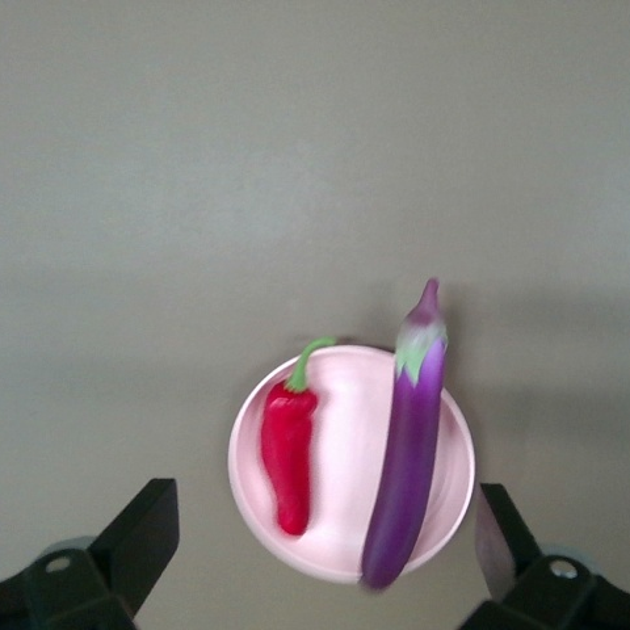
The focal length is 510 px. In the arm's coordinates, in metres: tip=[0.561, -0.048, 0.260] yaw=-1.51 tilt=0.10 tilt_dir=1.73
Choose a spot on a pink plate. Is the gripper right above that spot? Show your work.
Pink plate: pixel (351, 377)
Going straight down, the gripper lands at: (379, 367)
Offset right in the image ≈ -0.025 m
Offset up in the image ≈ -0.010 m
Image right, in the arm's axes = (cos(yaw), sin(yaw)) = (cos(-1.51), sin(-1.51)) = (0.061, -0.998)
Image up, in the arm's axes = (-sin(yaw), cos(yaw)) = (0.998, 0.061)
Move = offset right × image right + offset up × image up = -0.025 × (0.061, -0.998) + (-0.010) × (0.998, 0.061) = (-0.012, 0.024) m
Target = tip + move = (0.561, -0.048) + (-0.012, 0.024) = (0.549, -0.024) m
Length of the move = √((-0.012)² + 0.024²) = 0.027 m
Lined up (within 0.02 m)? 0.027 ≥ 0.02, so no
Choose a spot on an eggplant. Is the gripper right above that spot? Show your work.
Eggplant: pixel (400, 504)
Going straight down, the gripper lands at: (379, 367)
Offset right in the image ≈ 0.017 m
Offset up in the image ≈ -0.090 m
Image right, in the arm's axes = (cos(yaw), sin(yaw)) = (cos(-1.51), sin(-1.51)) = (0.061, -0.998)
Image up, in the arm's axes = (-sin(yaw), cos(yaw)) = (0.998, 0.061)
Move = offset right × image right + offset up × image up = 0.017 × (0.061, -0.998) + (-0.090) × (0.998, 0.061) = (-0.089, -0.022) m
Target = tip + move = (0.561, -0.048) + (-0.089, -0.022) = (0.472, -0.070) m
Length of the move = √((-0.089)² + (-0.022)²) = 0.092 m
Lined up (within 0.02 m)? 0.092 ≥ 0.02, so no
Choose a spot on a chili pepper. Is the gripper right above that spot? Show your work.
Chili pepper: pixel (290, 400)
Going straight down, the gripper lands at: (379, 367)
Offset right in the image ≈ -0.066 m
Offset up in the image ≈ -0.020 m
Image right, in the arm's axes = (cos(yaw), sin(yaw)) = (cos(-1.51), sin(-1.51)) = (0.061, -0.998)
Image up, in the arm's axes = (-sin(yaw), cos(yaw)) = (0.998, 0.061)
Move = offset right × image right + offset up × image up = -0.066 × (0.061, -0.998) + (-0.020) × (0.998, 0.061) = (-0.024, 0.065) m
Target = tip + move = (0.561, -0.048) + (-0.024, 0.065) = (0.537, 0.017) m
Length of the move = √((-0.024)² + 0.065²) = 0.069 m
Lined up (within 0.02 m)? 0.069 ≥ 0.02, so no
